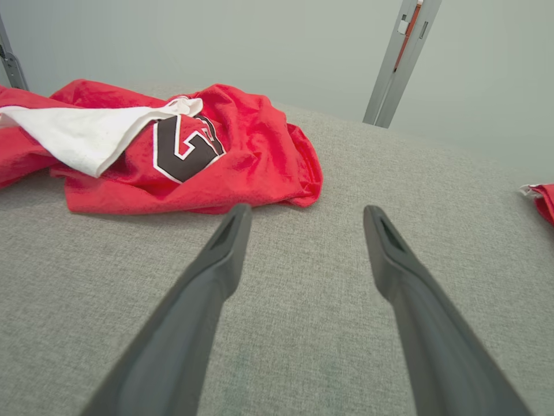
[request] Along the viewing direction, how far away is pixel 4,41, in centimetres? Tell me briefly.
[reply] Roughly 77.2 cm from the viewpoint.
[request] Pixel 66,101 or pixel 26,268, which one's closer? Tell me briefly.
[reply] I'd say pixel 26,268.
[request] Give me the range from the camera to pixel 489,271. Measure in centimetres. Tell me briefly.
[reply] Maybe 21.5 cm.
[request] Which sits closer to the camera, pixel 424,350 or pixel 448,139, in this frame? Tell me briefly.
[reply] Pixel 424,350 is nearer the lens.
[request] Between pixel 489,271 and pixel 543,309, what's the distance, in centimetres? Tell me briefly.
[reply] Somewhere around 4.4 cm.
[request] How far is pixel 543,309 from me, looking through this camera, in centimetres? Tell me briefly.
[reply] Maybe 19.5 cm.
